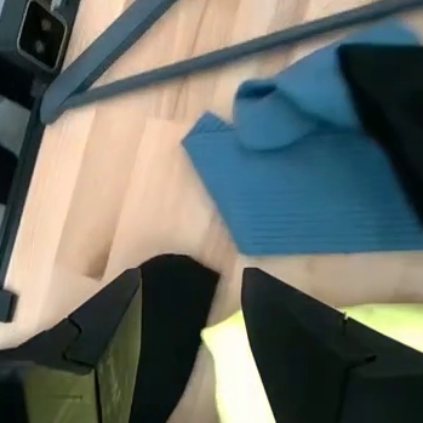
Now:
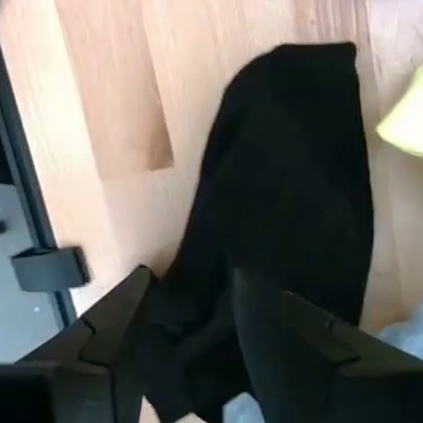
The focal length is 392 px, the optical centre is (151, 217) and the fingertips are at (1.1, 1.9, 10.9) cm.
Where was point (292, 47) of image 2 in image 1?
[189, 260]
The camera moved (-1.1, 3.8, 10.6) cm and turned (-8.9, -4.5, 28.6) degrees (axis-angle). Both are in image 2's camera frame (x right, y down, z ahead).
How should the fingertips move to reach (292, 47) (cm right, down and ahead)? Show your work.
Same point in image 1: (189, 260)
Lens distortion: small
Corrected for the turn = (189, 260) rotated by (8.9, 4.5, -28.6) degrees = (220, 170)
Parallax in y = 170 - 47 = 123 px
Pixels from centre = 170 - 217 = -47 px
Depth = (focal length * move down - pixels from centre * move ahead) / parallax = (392 * 3.8 - (-47) * 10.6) / 123 = (1489.6 - (-498.2)) / 123 = 1987.8 / 123 = 16.2 cm
Right of the camera = (x - centre x) * depth / focal length = (292 - 151) * 16.2 / 392 = 5.8 cm
Down from the camera = (y - centre y) * depth / focal length = (47 - 217) * 16.2 / 392 = -7.0 cm
Offset = (right, down, depth) - fingertips = (5.8, -7.0, 16.2) - (1.1, 1.9, 10.9) = (4.7, -8.9, 5.3) cm
Between the fingers? no
